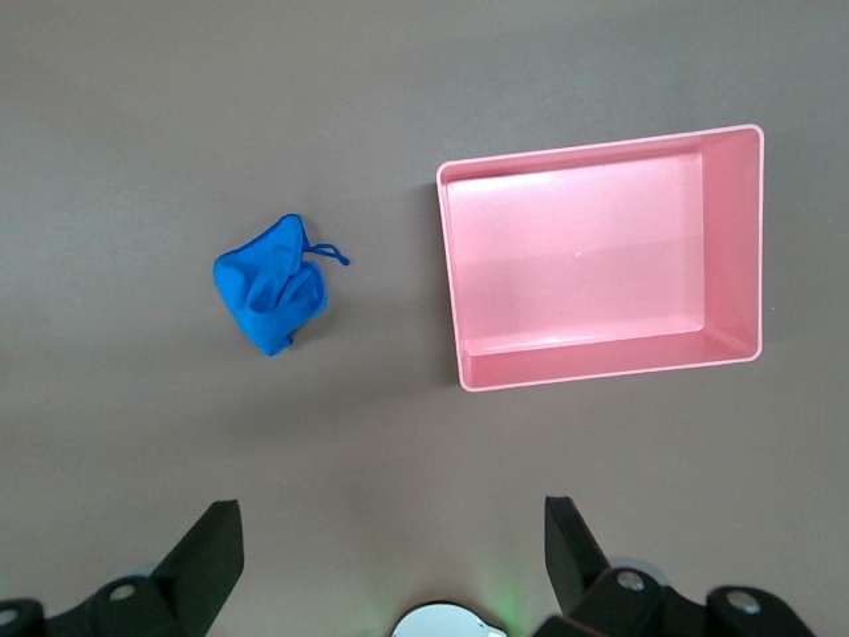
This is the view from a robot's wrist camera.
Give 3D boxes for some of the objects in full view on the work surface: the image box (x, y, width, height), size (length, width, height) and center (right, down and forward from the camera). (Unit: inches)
1. blue drawstring pouch: [214, 214, 136, 142]; [5.3, 5.0, 2.7]; [-6.4, -1.8, 23.7] in
2. pink plastic bin: [436, 125, 327, 266]; [12.6, 9.9, 3.6]; [7.4, -2.5, 22.6] in

